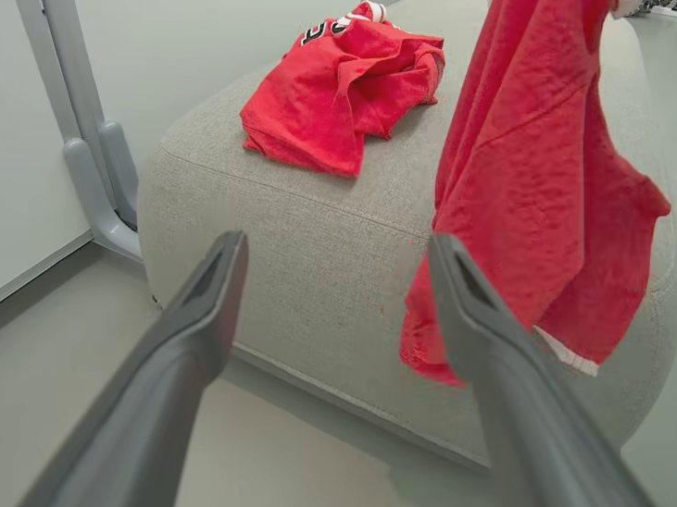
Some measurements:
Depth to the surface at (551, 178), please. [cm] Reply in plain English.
Estimated at 23.5 cm.
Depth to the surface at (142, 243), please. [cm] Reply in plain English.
Estimated at 52.9 cm.
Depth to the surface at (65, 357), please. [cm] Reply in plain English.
Estimated at 63.3 cm.
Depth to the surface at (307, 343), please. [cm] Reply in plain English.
Estimated at 46.7 cm.
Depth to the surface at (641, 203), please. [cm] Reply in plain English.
Estimated at 25.4 cm.
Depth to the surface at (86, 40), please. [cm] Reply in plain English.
Estimated at 61.3 cm.
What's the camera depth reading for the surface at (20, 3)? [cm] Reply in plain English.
Looks like 51.8 cm.
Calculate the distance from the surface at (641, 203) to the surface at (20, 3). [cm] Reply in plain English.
Roughly 68.8 cm.
